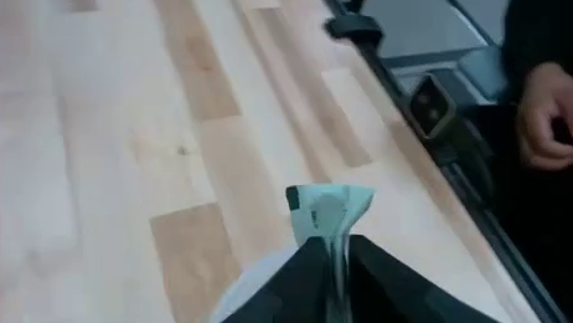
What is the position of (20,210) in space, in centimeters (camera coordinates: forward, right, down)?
(25.7, -16.7, 3.1)

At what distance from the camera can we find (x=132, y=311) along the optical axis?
0.230 meters

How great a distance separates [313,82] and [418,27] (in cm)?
176.2

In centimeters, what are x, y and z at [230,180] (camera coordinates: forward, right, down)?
(29.5, -4.1, 1.4)

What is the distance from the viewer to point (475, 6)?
2.147 m

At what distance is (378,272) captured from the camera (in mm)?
79

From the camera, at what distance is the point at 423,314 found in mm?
61

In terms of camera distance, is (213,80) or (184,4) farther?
(184,4)

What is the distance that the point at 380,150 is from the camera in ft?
1.100

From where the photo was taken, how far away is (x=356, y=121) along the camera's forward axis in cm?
35.3

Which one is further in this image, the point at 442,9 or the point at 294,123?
the point at 442,9

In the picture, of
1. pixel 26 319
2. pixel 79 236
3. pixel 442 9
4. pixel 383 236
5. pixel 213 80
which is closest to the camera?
pixel 26 319

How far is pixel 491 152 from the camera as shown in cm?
30.3

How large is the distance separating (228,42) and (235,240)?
0.205m

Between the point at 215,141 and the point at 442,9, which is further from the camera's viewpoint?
the point at 442,9

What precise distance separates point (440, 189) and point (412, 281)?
0.871 feet

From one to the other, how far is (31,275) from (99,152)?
94mm

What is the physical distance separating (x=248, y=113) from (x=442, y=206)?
173mm

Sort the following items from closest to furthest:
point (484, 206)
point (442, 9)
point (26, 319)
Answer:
point (26, 319) → point (484, 206) → point (442, 9)

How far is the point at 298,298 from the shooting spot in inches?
2.69

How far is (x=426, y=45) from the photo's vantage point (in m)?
1.852

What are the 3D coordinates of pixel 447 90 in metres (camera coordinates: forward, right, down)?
(0.314, 0.127, -0.056)

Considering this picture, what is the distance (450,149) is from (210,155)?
0.196m
